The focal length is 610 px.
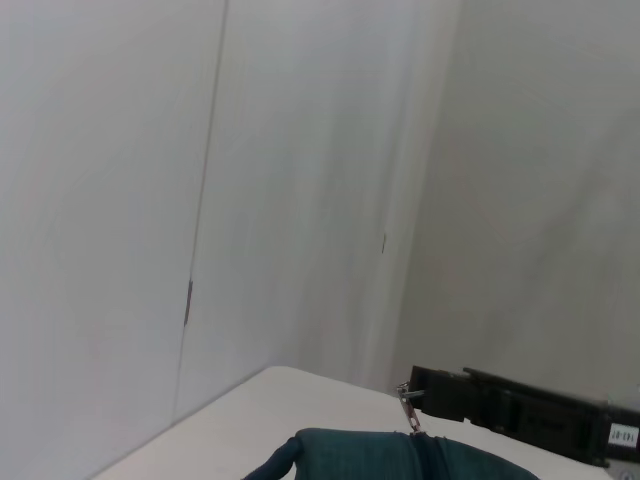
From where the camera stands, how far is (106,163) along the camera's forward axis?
1.366 ft

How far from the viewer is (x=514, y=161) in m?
1.49

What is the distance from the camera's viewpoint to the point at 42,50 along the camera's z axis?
0.35 metres

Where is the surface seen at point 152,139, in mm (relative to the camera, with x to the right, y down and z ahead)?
(-121, -78, 459)

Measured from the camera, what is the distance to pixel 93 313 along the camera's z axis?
0.43 meters

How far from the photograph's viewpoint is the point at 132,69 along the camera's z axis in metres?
0.42

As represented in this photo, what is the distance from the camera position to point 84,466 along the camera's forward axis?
459mm

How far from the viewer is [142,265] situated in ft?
1.57

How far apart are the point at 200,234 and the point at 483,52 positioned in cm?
117.3

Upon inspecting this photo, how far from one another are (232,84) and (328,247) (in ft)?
1.30

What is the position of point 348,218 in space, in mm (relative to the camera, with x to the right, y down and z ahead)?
(56, -39, 969)

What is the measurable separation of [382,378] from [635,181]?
74.6cm

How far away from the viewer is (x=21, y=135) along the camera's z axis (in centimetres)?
34.7

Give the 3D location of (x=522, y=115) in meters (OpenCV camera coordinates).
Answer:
(0.503, -0.307, 1.477)

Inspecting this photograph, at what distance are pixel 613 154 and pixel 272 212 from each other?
105.3 cm

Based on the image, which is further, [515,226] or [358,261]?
[515,226]

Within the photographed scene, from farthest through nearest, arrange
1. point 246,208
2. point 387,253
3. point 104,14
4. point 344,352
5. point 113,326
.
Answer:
point 387,253 → point 344,352 → point 246,208 → point 113,326 → point 104,14

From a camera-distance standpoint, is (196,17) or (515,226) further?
(515,226)

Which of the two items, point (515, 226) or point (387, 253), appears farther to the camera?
point (515, 226)

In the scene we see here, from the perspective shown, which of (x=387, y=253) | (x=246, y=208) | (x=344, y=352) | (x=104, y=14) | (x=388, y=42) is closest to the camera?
(x=104, y=14)

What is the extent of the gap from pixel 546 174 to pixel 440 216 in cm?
26.6

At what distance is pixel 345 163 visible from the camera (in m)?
0.90

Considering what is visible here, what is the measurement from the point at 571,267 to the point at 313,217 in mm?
891
